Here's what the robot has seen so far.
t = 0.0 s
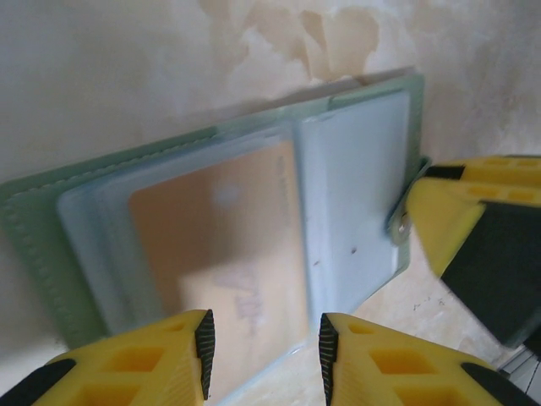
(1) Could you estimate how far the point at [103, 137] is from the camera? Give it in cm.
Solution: ~8.4 centimeters
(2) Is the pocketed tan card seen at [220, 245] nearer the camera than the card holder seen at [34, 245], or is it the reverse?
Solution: the card holder
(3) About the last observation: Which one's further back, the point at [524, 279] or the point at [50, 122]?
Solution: the point at [524, 279]
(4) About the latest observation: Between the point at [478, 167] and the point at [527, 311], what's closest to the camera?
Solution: the point at [527, 311]
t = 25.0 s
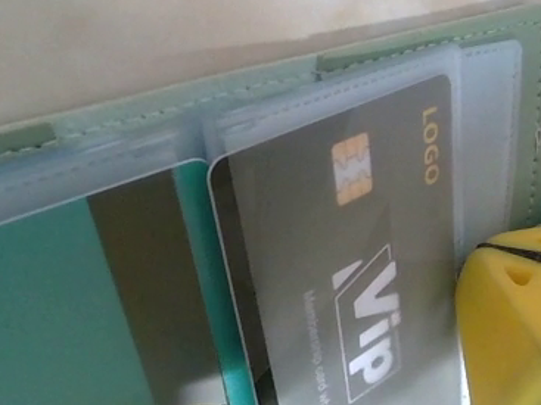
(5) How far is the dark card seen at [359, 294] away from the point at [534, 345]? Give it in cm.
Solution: ~3.1 centimeters
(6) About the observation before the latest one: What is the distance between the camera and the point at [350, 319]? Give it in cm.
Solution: ~8.4 centimeters
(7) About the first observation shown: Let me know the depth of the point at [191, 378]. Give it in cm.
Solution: ~7.0 centimeters
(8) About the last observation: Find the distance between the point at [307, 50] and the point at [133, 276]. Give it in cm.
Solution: ~4.7 centimeters
